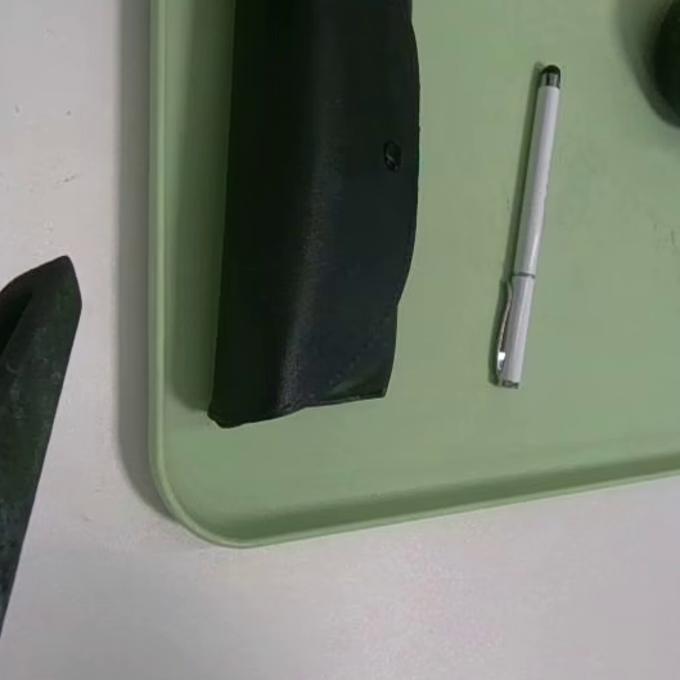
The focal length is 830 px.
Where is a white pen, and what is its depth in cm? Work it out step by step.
Location: (528, 234)
Edge pixels: (506, 387), (551, 65)
Apparent size = √((551 − 506)² + (387 − 65)²) = 325 px
True size ≈ 13.9 cm
Depth = focal length × true size / apparent size = 830 × 13.9 / 325 = 35.5 cm
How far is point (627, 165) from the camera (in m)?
0.388
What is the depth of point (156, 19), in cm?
25.9
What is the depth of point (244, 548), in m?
0.283
